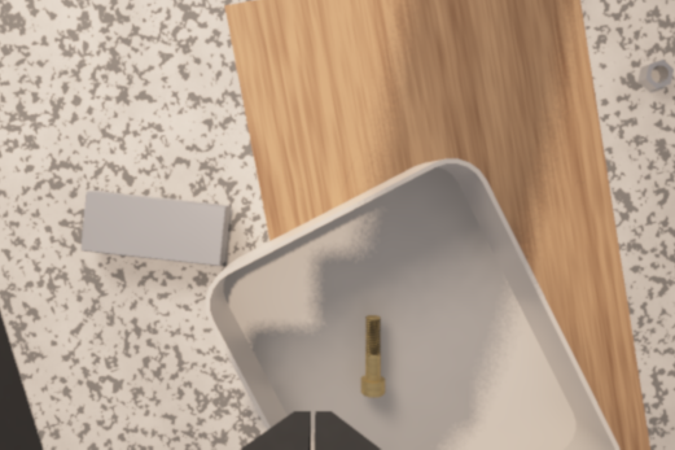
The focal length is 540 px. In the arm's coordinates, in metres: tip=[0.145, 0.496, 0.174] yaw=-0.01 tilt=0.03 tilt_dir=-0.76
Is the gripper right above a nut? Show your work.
Nut: pixel (663, 75)
Where the gripper would land: (310, 276)
Error right in the picture ≈ 0.223 m
Error up in the picture ≈ 0.127 m
Picture right, in the arm's axes = (cos(yaw), sin(yaw)) = (cos(-0.01), sin(-0.01)) = (1.000, -0.010)
Picture up, in the arm's axes = (-sin(yaw), cos(yaw)) = (0.010, 1.000)
Move = error right × picture right + error up × picture up = 0.223 × (1.000, -0.010) + 0.127 × (0.010, 1.000) = (0.224, 0.125) m
Goal = tip + move = (0.145, 0.496) + (0.224, 0.125) = (0.369, 0.621) m
Distance to move = √(0.224² + 0.125²) = 0.257 m
Lined up (within 0.02 m)? 0.257 ≥ 0.02, so no
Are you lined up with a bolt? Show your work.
Bolt: pixel (372, 375)
Where the gripper would land: (310, 276)
Error right in the picture ≈ 0.040 m
Error up in the picture ≈ -0.061 m
Picture right, in the arm's axes = (cos(yaw), sin(yaw)) = (cos(-0.01), sin(-0.01)) = (1.000, -0.010)
Picture up, in the arm's axes = (-sin(yaw), cos(yaw)) = (0.010, 1.000)
Move = error right × picture right + error up × picture up = 0.040 × (1.000, -0.010) + (-0.061) × (0.010, 1.000) = (0.039, -0.061) m
Goal = tip + move = (0.145, 0.496) + (0.039, -0.061) = (0.184, 0.435) m
Distance to move = √(0.039² + (-0.061)²) = 0.072 m
Lined up (within 0.02 m)? 0.072 ≥ 0.02, so no
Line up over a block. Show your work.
Block: pixel (156, 227)
Where the gripper would land: (310, 276)
Error right in the picture ≈ -0.092 m
Error up in the picture ≈ 0.032 m
Picture right, in the arm's axes = (cos(yaw), sin(yaw)) = (cos(-0.01), sin(-0.01)) = (1.000, -0.010)
Picture up, in the arm's axes = (-sin(yaw), cos(yaw)) = (0.010, 1.000)
Move = error right × picture right + error up × picture up = -0.092 × (1.000, -0.010) + 0.032 × (0.010, 1.000) = (-0.092, 0.033) m
Goal = tip + move = (0.145, 0.496) + (-0.092, 0.033) = (0.053, 0.529) m
Distance to move = √((-0.092)² + 0.033²) = 0.098 m
Already lined up (within 0.02 m)? 0.098 ≥ 0.02, so no
